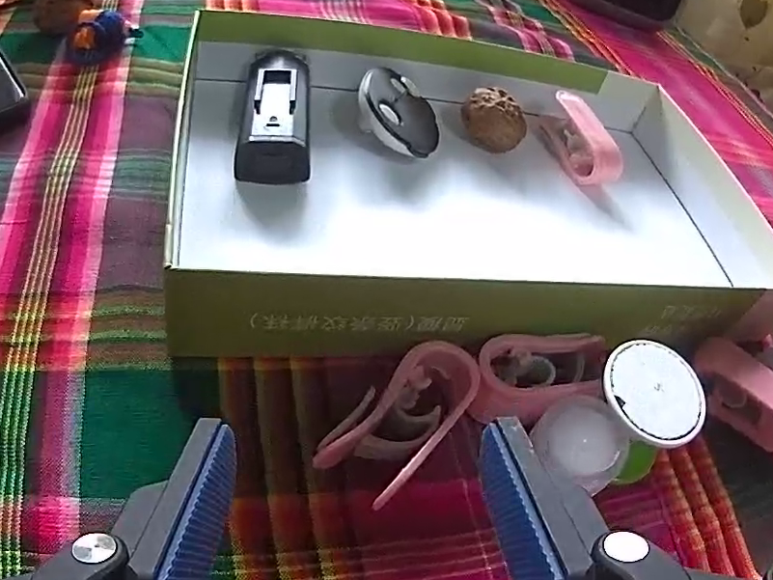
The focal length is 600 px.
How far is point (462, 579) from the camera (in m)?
0.134
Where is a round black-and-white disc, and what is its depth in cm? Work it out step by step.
Pixel: (399, 110)
Endpoints: (361, 82), (436, 147)
Span in the image = sqrt((436 - 361)**2 + (147 - 82)**2) = 99 px
True span ~ 4.0 cm
Distance = focal length * true span / span in the image = 600 * 4.0 / 99 = 24.2 cm
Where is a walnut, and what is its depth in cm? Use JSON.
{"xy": [493, 118], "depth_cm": 24.3}
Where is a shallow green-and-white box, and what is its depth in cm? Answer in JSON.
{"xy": [455, 301], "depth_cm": 15.3}
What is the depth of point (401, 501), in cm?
14.6
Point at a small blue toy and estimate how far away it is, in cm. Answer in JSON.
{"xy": [99, 33], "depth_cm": 23.6}
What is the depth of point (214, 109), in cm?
23.2
